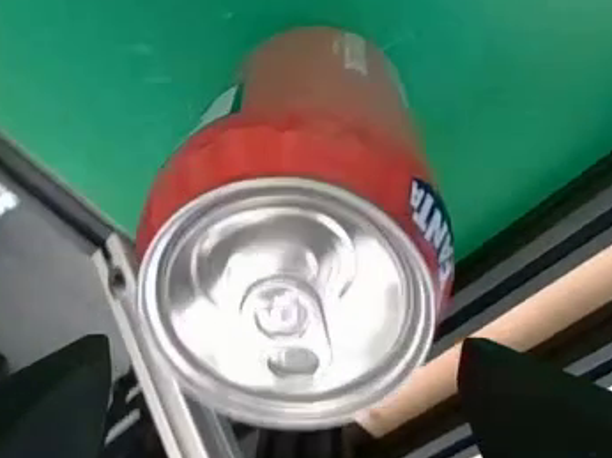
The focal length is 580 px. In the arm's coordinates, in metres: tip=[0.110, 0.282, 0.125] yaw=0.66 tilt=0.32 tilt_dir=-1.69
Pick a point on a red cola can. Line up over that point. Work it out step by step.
Red cola can: at (296, 230)
Going straight down, the gripper lands at: (289, 343)
Error right in the picture ≈ -0.001 m
Error up in the picture ≈ 0.023 m
Picture right, in the arm's axes = (cos(yaw), sin(yaw)) = (cos(0.66), sin(0.66)) = (0.790, 0.613)
Picture up, in the arm's axes = (-sin(yaw), cos(yaw)) = (-0.613, 0.790)
Move = error right · picture right + error up · picture up = -0.001 · (0.790, 0.613) + 0.023 · (-0.613, 0.790) = (-0.015, 0.018) m
Goal = tip + move = (0.110, 0.282) + (-0.015, 0.018) = (0.095, 0.300) m
Length of the move = √((-0.015)² + 0.018²) = 0.023 m
Lined up already (within 0.02 m)? 0.023 ≥ 0.02, so no
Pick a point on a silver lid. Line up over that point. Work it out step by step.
Silver lid: at (289, 296)
Going straight down, the gripper lands at: (289, 343)
Error right in the picture ≈ -0.001 m
Error up in the picture ≈ 0.011 m
Picture right, in the arm's axes = (cos(yaw), sin(yaw)) = (cos(0.66), sin(0.66)) = (0.790, 0.613)
Picture up, in the arm's axes = (-sin(yaw), cos(yaw)) = (-0.613, 0.790)
Move = error right · picture right + error up · picture up = -0.001 · (0.790, 0.613) + 0.011 · (-0.613, 0.790) = (-0.008, 0.008) m
Goal = tip + move = (0.110, 0.282) + (-0.008, 0.008) = (0.102, 0.290) m
Length of the move = √((-0.008)² + 0.008²) = 0.011 m
Lined up already (within 0.02 m)? 0.011 < 0.02, so yes
